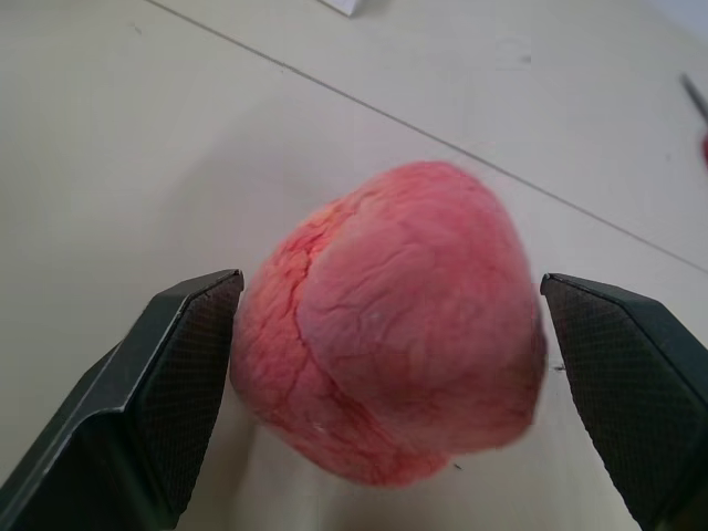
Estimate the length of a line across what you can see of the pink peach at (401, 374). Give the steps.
Actual span ≈ 6.1 cm
Edge pixels: (332, 203), (440, 468)
Span in pixels = sqrt((440 - 332)^2 + (468 - 203)^2) = 286 px
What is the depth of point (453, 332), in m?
0.069
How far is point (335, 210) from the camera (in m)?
0.088
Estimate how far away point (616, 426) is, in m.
0.071
